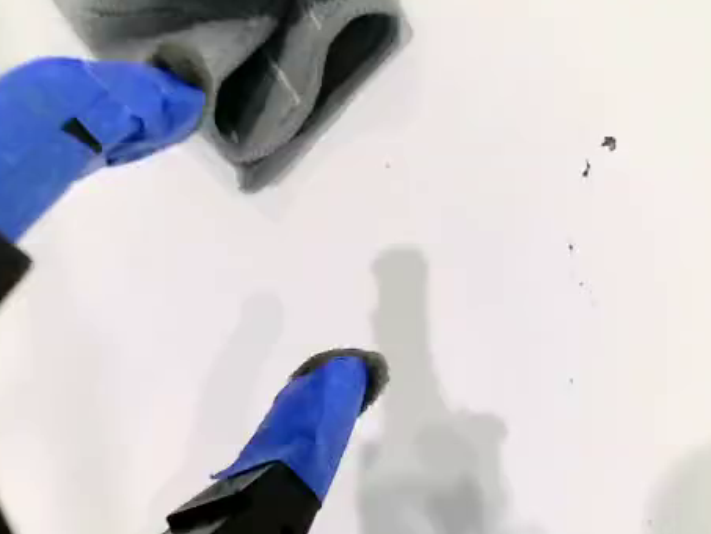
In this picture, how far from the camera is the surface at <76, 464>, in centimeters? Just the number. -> 31.1
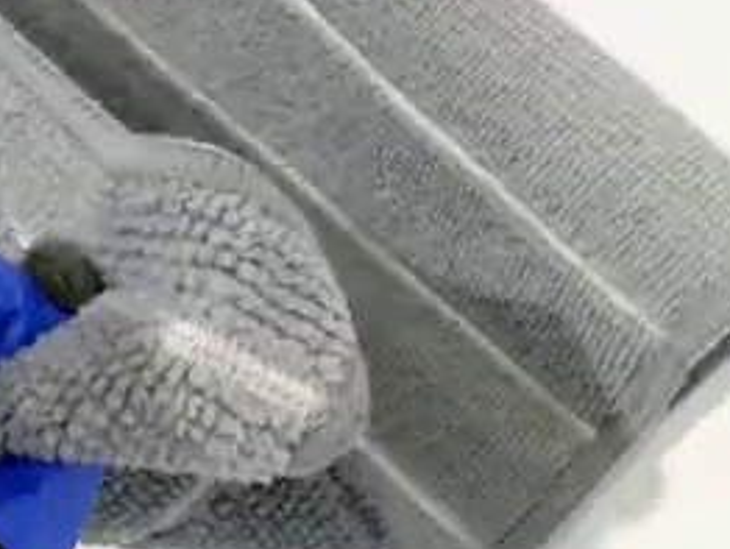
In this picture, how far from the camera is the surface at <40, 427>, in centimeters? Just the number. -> 11.4
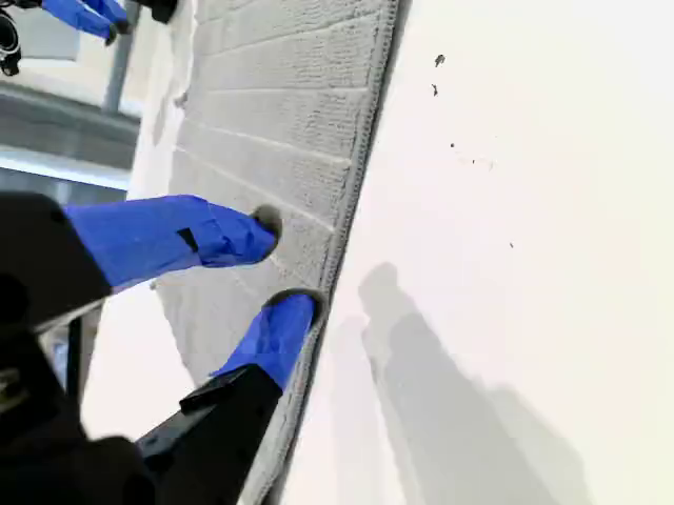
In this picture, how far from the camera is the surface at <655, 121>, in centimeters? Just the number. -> 8.6
